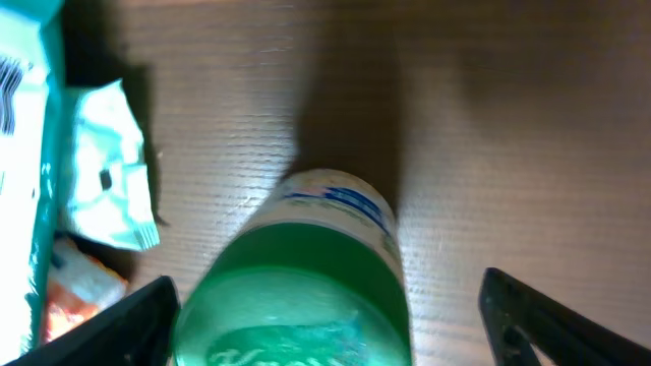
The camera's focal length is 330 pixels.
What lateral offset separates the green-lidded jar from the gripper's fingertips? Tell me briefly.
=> It comes to 5 mm left.
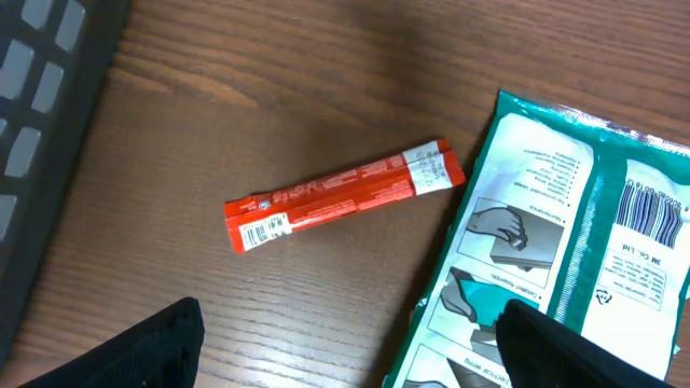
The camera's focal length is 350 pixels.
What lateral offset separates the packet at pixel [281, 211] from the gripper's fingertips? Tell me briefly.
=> It comes to 41 mm left.
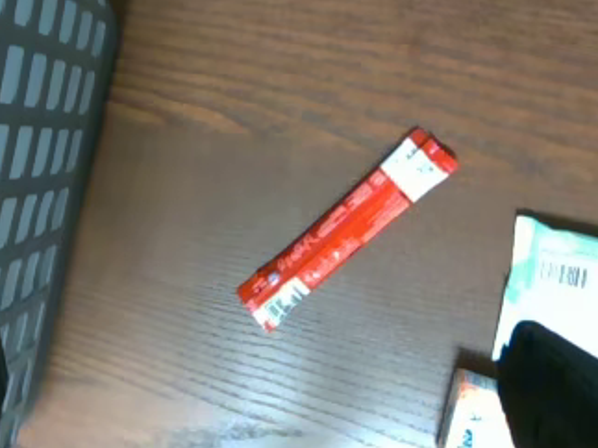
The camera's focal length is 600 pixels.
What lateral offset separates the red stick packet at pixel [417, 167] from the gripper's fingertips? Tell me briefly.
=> It comes to 104 mm right.
